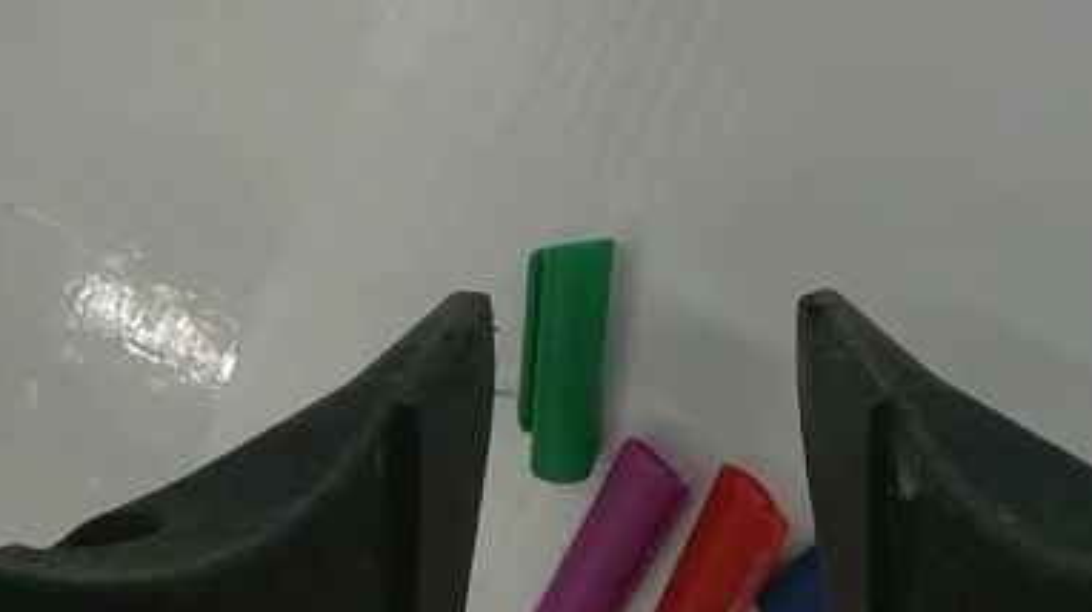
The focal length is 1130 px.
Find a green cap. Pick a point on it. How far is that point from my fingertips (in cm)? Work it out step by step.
Where the fingertips would meet: pixel (642, 315), depth ≈ 15.0 cm
Green cap: pixel (570, 278), depth ≈ 18.5 cm
Ahead = object depth - fingertip depth = 18.5 - 15.0 = 3.5 cm
Right of the fingertips ≈ -1.2 cm
Down from the fingertips ≈ -0.2 cm
Straight-line distance = √(ahead² + right² + down²) = √(3.5² + (-1.2)² + (-0.2)²) = 3.7 cm
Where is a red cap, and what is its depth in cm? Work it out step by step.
Pixel: (736, 539)
Edges: (672, 573), (748, 611)
Apparent size = √((748 - 672)² + (611 - 573)²) = 85 px
Real size ≈ 1.4 cm
Depth = focal length × real size / apparent size = 1130 × 1.4 / 85 = 18.6 cm
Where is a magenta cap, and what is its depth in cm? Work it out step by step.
Pixel: (636, 510)
Edges: (573, 543), (642, 578)
Apparent size = √((642 - 573)² + (578 - 543)²) = 77 px
Real size ≈ 1.3 cm
Depth = focal length × real size / apparent size = 1130 × 1.3 / 77 = 19.1 cm
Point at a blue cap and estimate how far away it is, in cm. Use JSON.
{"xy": [793, 601], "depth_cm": 18.8}
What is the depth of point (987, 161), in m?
0.19
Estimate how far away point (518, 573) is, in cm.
19.9
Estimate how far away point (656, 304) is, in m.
0.19
